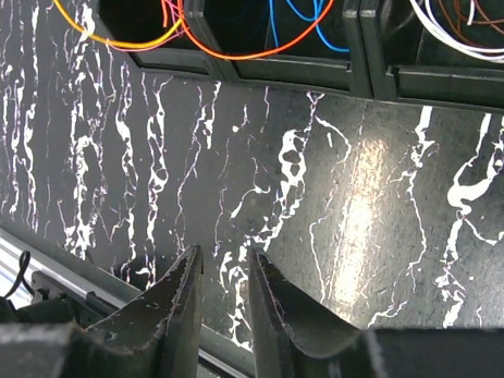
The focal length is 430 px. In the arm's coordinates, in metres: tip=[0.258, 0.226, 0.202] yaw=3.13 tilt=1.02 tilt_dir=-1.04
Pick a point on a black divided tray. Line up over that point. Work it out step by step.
Black divided tray: pixel (415, 69)
Where the gripper would land: (402, 217)
Error right in the image ≈ 0.023 m
Error up in the image ≈ 0.087 m
Image right, in the arm's axes = (cos(yaw), sin(yaw)) = (cos(3.13), sin(3.13)) = (-1.000, 0.012)
Image up, in the arm's axes = (-sin(yaw), cos(yaw)) = (-0.012, -1.000)
Move = error right × image right + error up × image up = 0.023 × (-1.000, 0.012) + 0.087 × (-0.012, -1.000) = (-0.024, -0.087) m
New position = tip + move = (0.258, 0.226) + (-0.024, -0.087) = (0.234, 0.139) m
Distance to move = √((-0.024)² + (-0.087)²) = 0.090 m
Lined up before moving (within 0.02 m)? 0.090 ≥ 0.02, so no
